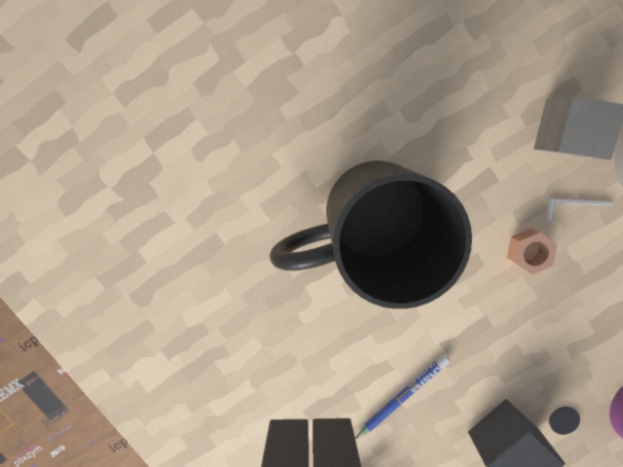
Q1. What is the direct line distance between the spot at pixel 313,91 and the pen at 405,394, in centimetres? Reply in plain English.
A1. The 3D distance between the spot at pixel 313,91 and the pen at 405,394 comes to 22.2 centimetres.

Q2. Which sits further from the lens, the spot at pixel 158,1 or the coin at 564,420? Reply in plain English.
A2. Depth comparison of the coin at 564,420 and the spot at pixel 158,1: the farther is the coin at 564,420.

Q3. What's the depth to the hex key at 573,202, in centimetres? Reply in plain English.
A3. The estimated depth of the hex key at 573,202 from the camera is 31.4 centimetres.

